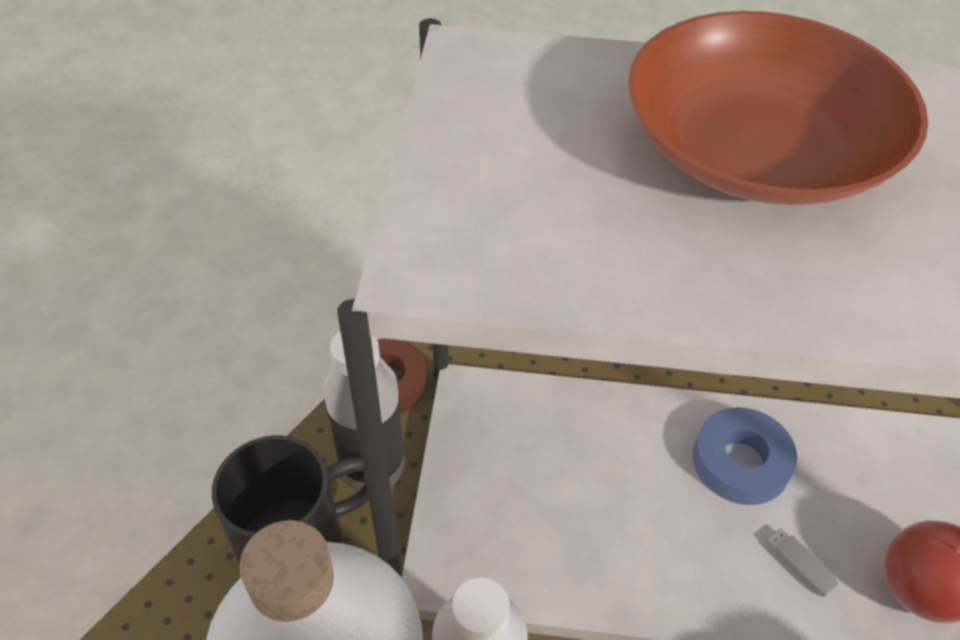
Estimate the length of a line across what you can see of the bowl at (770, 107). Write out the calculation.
True size ~ 12.9 cm
Edge pixels: (629, 87), (927, 130)
Size in pixels = sqrt((927 - 629)**2 + (130 - 87)**2) = 301 px
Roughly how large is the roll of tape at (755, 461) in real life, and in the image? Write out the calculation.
True size ~ 7.0 cm
Edge pixels: (698, 433), (789, 478)
Size in pixels = sqrt((789 - 698)**2 + (478 - 433)**2) = 102 px
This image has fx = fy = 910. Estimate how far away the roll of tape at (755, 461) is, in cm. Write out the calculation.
Distance = focal length * true size / size in pixels = 910 * 7.0 / 102 = 62.5 cm
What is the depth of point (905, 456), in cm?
68.0
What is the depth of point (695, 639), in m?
0.59
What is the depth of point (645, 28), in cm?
217.1
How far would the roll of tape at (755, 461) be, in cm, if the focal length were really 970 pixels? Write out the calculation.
Distance = focal length * true size / size in pixels = 970 * 7.0 / 102 = 66.6 cm
